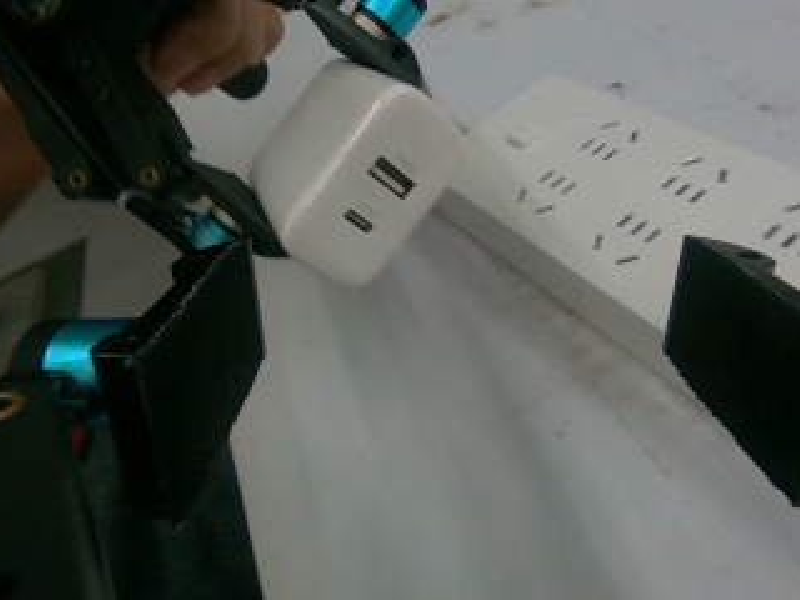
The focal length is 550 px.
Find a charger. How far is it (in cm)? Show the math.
Position in the image: (361, 171)
Opposite edges: (287, 254), (415, 87)
Size in pixels = sqrt((415 - 287)^2 + (254 - 87)^2) = 210 px
Physical size ≈ 5.1 cm
Depth = focal length * physical size / size in pixels = 550 * 5.1 / 210 = 13.4 cm
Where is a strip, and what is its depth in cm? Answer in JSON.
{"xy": [693, 198], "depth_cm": 20.6}
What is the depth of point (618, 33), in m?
0.332
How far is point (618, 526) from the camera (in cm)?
17.4
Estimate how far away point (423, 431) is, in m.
0.214
